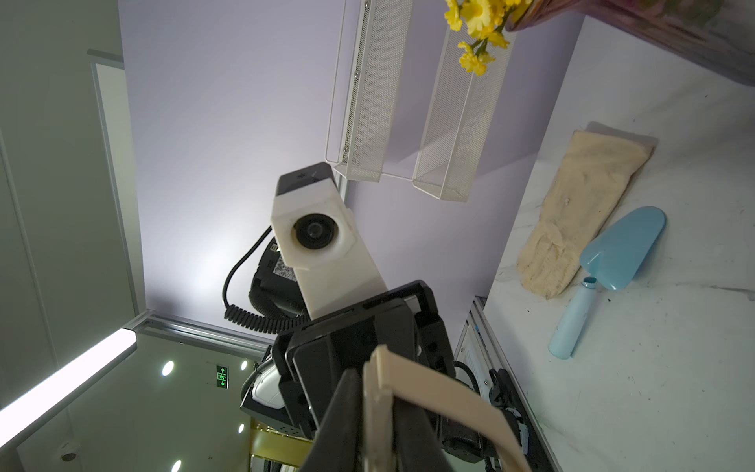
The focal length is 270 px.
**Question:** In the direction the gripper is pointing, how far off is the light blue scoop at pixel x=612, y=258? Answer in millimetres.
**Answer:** It's 187 millimetres.

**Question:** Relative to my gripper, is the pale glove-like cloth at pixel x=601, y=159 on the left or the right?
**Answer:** Hmm, right.

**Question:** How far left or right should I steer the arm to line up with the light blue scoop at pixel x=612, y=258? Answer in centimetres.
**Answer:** Maybe 26.1 centimetres right.

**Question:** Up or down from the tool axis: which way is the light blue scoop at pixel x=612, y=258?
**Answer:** Move down.

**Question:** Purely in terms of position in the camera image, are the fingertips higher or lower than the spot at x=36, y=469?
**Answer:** The fingertips are higher in the camera image.

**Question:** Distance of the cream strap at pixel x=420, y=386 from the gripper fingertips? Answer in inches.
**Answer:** It measures 0.9 inches.

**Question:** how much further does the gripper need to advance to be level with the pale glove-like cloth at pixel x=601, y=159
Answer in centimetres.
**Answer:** 29.4 centimetres forward.

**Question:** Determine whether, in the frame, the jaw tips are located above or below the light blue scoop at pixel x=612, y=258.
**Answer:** In the frame, the jaw tips are below the light blue scoop at pixel x=612, y=258.

